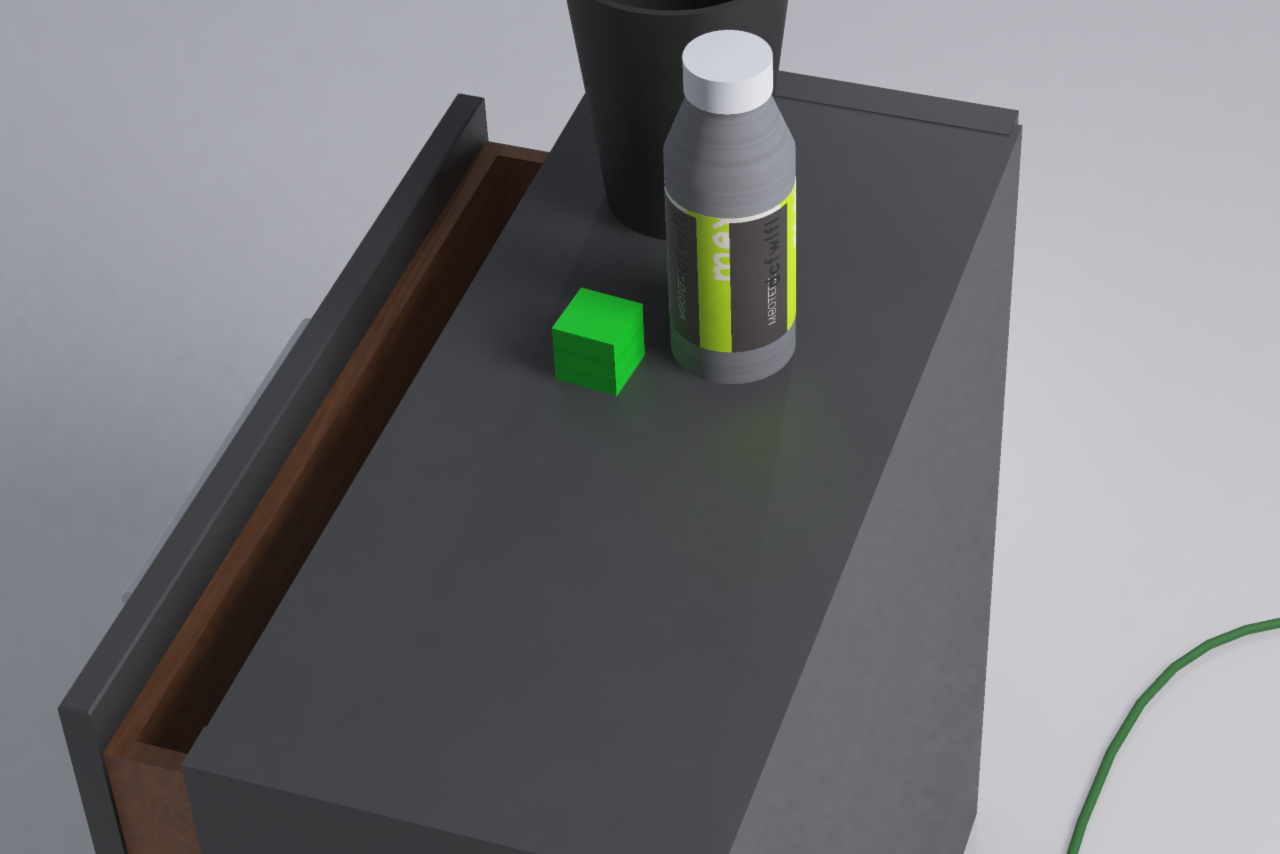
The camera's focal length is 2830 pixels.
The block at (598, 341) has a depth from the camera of 99 cm.
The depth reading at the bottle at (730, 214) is 96 cm.
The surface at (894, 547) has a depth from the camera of 102 cm.
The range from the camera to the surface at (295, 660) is 92 cm.
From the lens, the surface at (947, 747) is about 126 cm away.
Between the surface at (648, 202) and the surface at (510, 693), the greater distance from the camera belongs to the surface at (648, 202).
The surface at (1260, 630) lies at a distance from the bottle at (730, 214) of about 62 cm.
